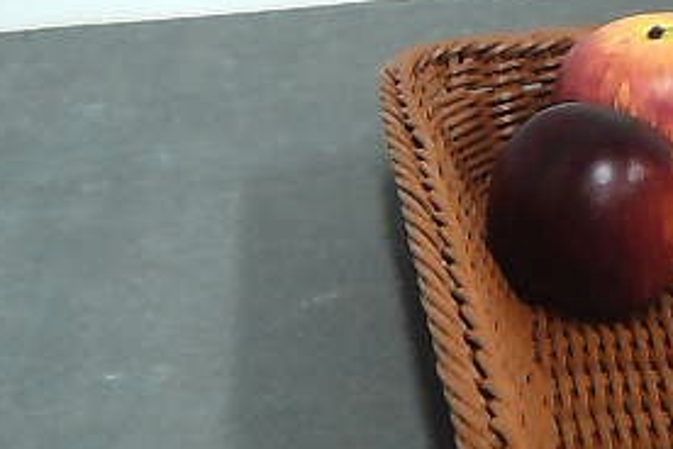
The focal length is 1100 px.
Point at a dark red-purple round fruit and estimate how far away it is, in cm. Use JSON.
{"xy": [586, 201], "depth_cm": 32.8}
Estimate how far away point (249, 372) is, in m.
0.367
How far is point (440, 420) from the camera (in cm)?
33.7
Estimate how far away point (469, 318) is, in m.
0.268
